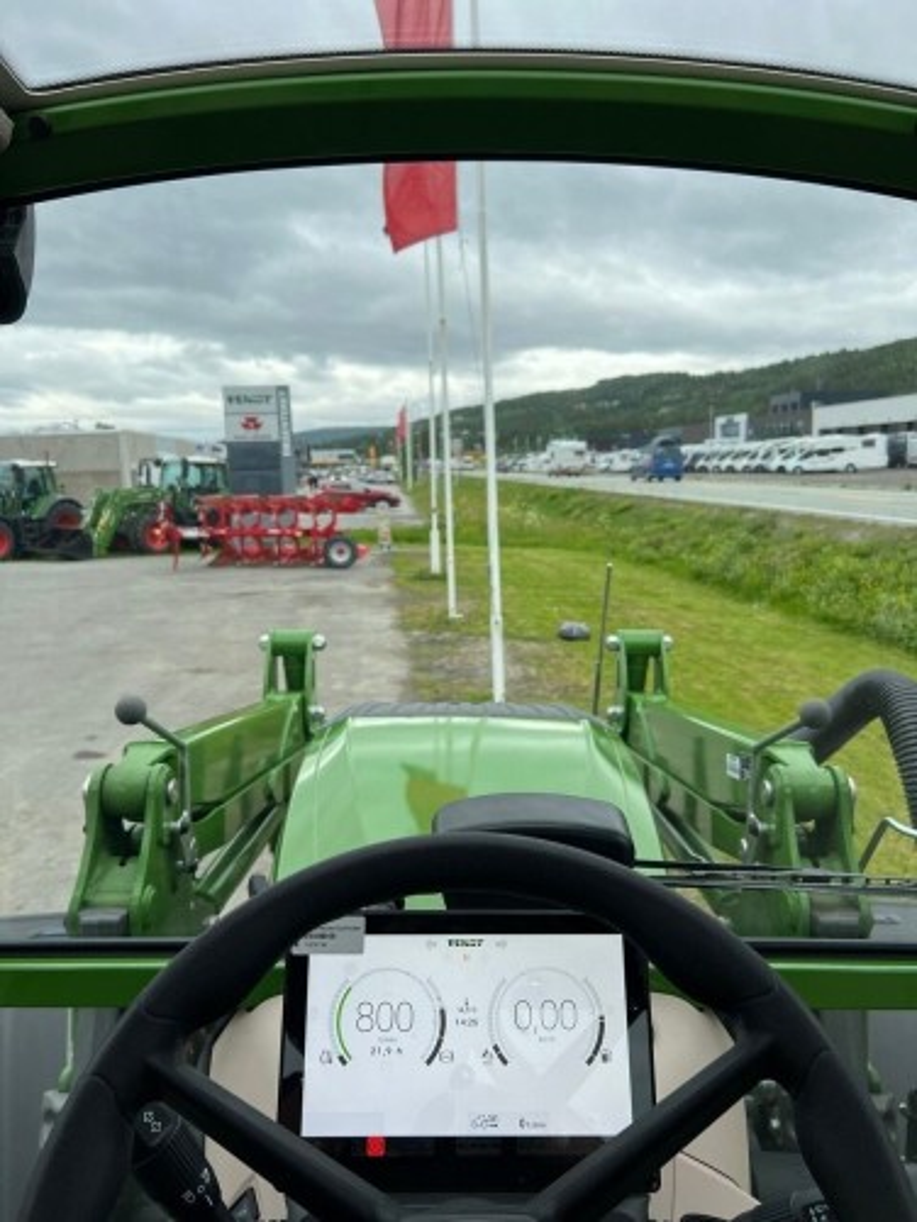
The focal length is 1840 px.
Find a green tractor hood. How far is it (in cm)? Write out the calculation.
Location: (447, 769)
Endpoints: (296, 789), (627, 754)
Size in the image = √((627 - 296)² + (789 - 754)²) = 333 px
Physical size ≈ 73.7 cm
Depth = focal length · physical size / size in the image = 1840 · 73.7 / 333 = 407.2 cm
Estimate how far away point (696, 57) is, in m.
3.219
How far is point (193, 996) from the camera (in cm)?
299.1
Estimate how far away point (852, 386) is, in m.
3.467
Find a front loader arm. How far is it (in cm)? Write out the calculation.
Location: (196, 806)
Endpoints: (76, 932), (323, 640)
Size in the image = √((323 - 76)² + (932 - 640)²) = 382 px
Physical size ≈ 85.1 cm
Depth = focal length · physical size / size in the image = 1840 · 85.1 / 382 = 409.9 cm
